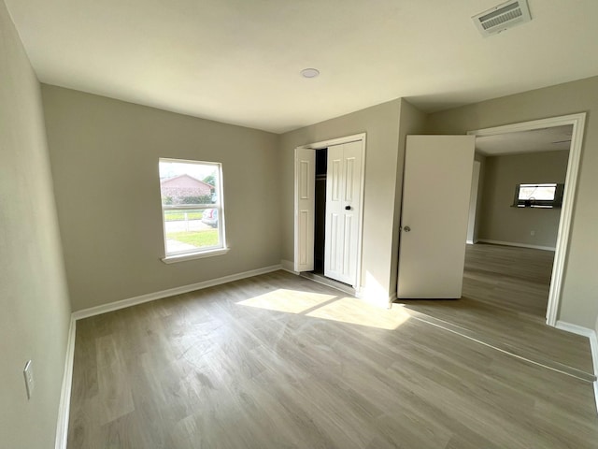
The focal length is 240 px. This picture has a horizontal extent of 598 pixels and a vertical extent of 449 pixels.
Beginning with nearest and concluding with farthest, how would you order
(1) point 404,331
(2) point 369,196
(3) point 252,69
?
(3) point 252,69 < (1) point 404,331 < (2) point 369,196

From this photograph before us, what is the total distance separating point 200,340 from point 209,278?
145 cm

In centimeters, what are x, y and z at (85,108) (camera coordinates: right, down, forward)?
(-227, -123, 252)

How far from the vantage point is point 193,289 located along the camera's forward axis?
346 cm

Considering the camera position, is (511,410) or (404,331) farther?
(404,331)

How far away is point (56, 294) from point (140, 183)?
4.93ft

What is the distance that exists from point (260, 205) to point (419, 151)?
2.53m

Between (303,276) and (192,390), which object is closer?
(192,390)

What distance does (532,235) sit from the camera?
6.12 meters

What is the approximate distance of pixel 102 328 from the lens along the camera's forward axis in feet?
8.03

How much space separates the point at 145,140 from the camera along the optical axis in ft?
9.56

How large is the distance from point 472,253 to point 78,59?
23.2ft

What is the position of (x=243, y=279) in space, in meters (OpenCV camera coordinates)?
(-0.92, 0.91, 3.94)

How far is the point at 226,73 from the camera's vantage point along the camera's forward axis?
213 cm

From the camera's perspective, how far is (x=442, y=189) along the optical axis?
290cm

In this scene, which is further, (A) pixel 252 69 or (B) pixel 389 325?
(B) pixel 389 325

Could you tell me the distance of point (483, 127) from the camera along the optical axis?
277cm

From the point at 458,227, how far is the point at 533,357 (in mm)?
1430

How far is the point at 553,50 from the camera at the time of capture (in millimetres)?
1780

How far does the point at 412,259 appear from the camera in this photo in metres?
3.02

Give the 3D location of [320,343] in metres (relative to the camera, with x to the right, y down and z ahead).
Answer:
(0.21, 1.13, 2.24)

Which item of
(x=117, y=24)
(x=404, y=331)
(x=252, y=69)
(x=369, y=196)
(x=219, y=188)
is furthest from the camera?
(x=219, y=188)

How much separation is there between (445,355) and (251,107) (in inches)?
131
